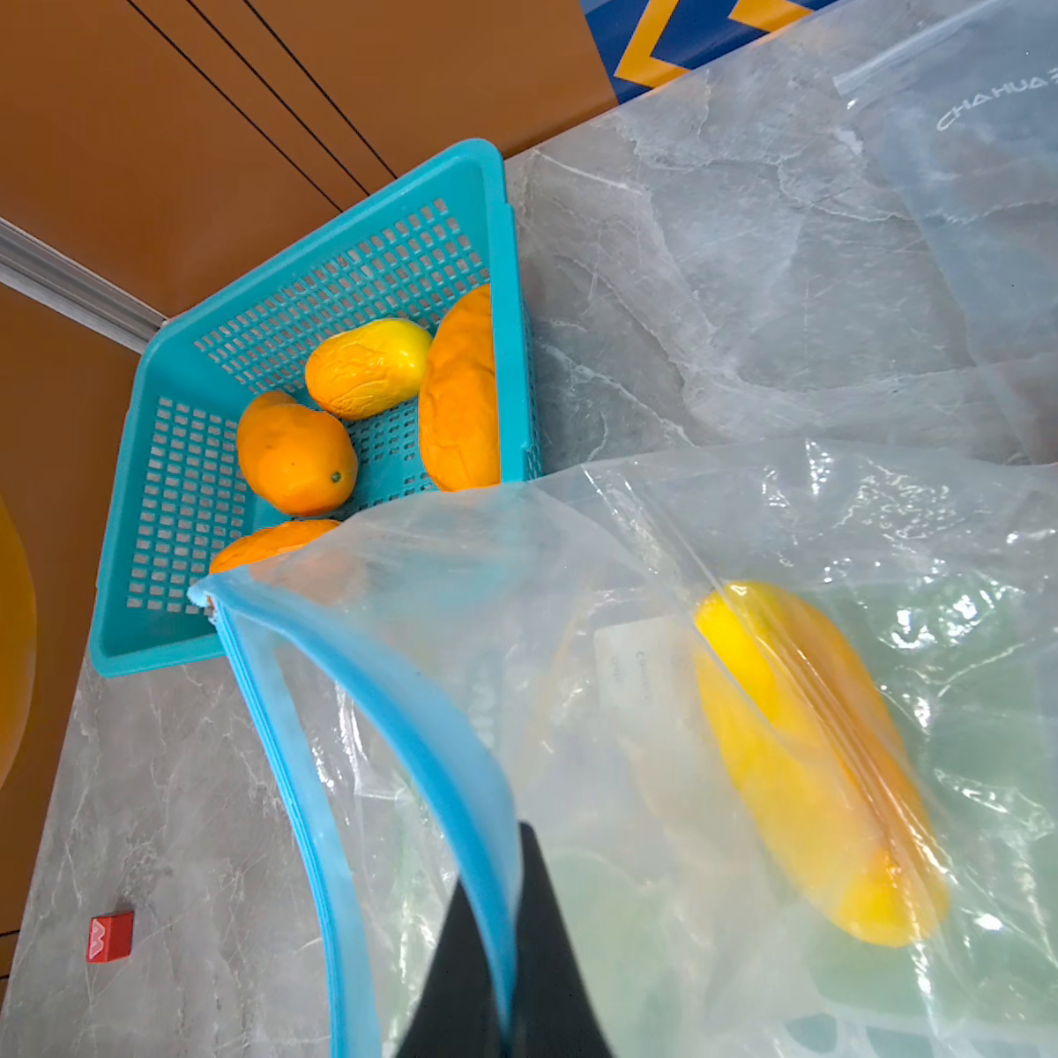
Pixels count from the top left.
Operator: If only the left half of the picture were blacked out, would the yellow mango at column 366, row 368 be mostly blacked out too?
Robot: yes
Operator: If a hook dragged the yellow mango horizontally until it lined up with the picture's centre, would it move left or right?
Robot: right
